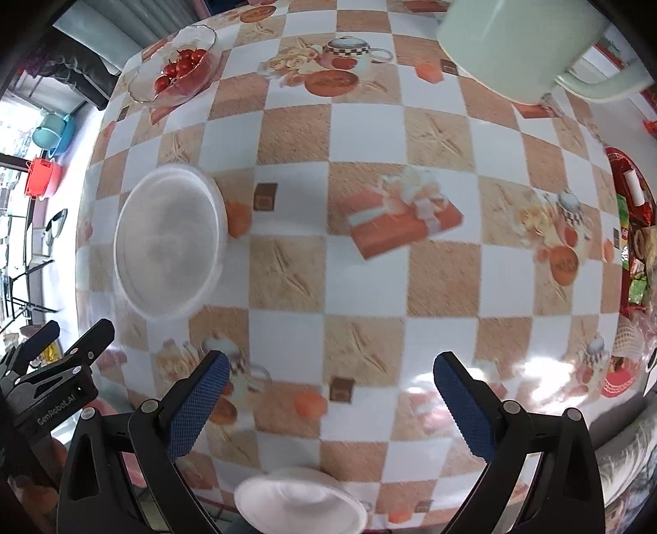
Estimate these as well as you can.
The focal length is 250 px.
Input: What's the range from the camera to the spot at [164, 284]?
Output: Somewhere near 21.4 centimeters.
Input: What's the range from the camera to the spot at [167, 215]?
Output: Somewhere near 22.4 centimeters.
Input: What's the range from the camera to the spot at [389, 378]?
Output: Somewhere near 21.0 centimeters.
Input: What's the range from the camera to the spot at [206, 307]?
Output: Somewhere near 22.9 centimeters.
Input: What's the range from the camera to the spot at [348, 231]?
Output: Somewhere near 21.5 centimeters.
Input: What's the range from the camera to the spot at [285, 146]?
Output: Somewhere near 22.1 centimeters.
